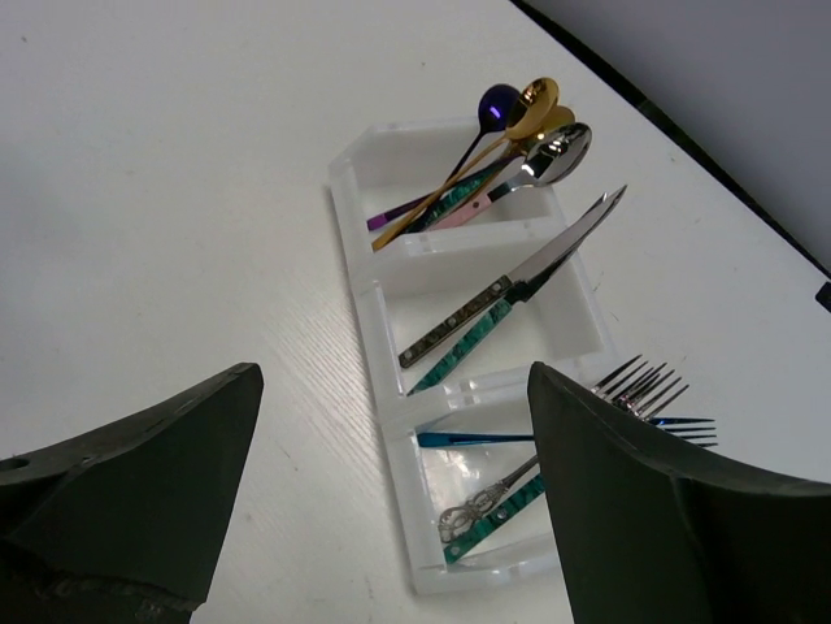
the white plastic tray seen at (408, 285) distance along gripper axis (m)	0.214
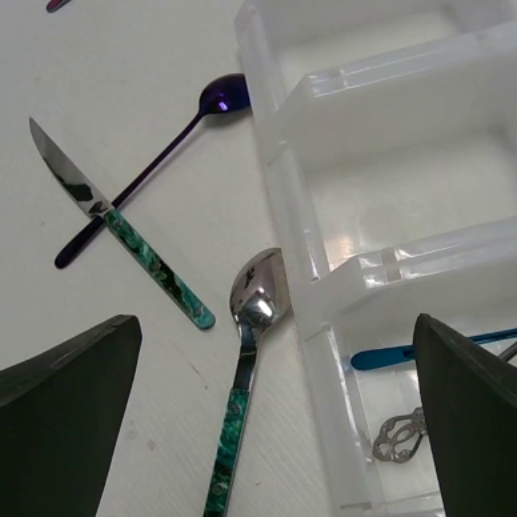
the teal-handled utensil seen at (73, 180) distance along gripper axis (m)	0.226
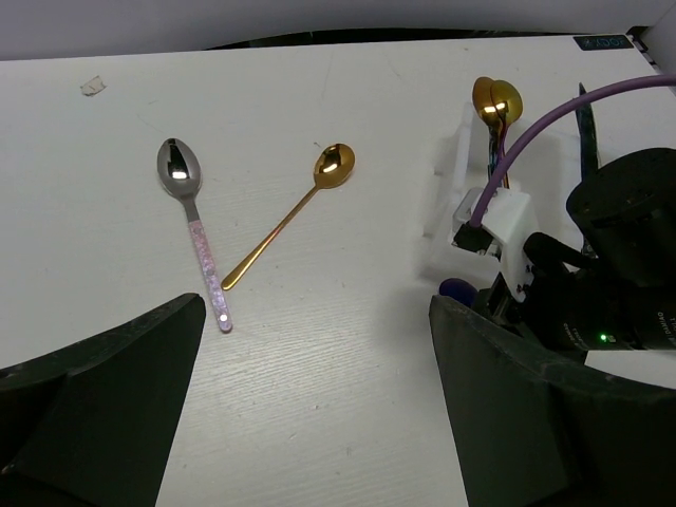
the pink-handled silver metal spoon seen at (180, 171) distance along gripper axis (m)	0.250
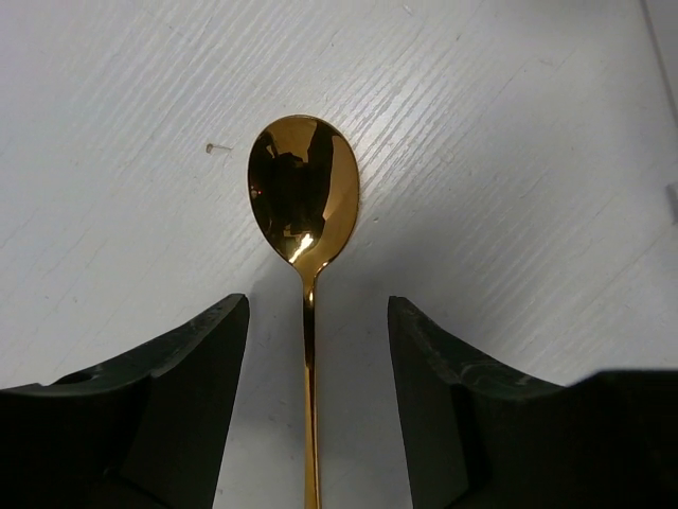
the gold spoon distance along gripper axis (m)	0.028
